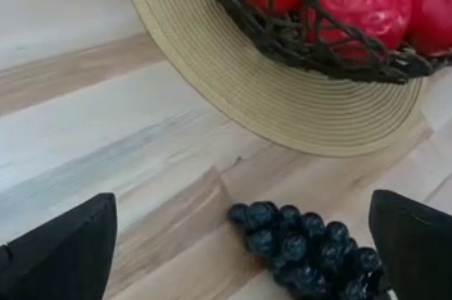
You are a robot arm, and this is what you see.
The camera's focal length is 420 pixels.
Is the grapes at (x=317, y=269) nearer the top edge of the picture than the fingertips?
no

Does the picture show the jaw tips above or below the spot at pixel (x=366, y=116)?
below

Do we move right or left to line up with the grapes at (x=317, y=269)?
right

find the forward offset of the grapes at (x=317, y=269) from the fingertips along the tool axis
approx. 5.3 in

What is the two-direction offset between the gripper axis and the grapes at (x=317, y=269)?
2.5 in right, 4.8 in down

